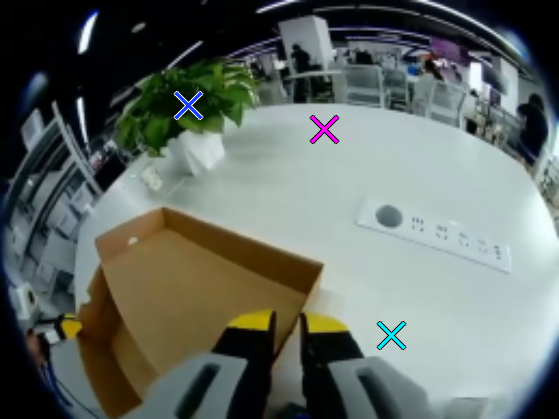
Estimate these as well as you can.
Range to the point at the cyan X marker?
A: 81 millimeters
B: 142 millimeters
B
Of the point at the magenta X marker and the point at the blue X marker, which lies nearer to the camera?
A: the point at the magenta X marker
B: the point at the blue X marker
B
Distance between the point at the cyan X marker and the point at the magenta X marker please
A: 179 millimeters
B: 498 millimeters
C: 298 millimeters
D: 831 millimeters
B
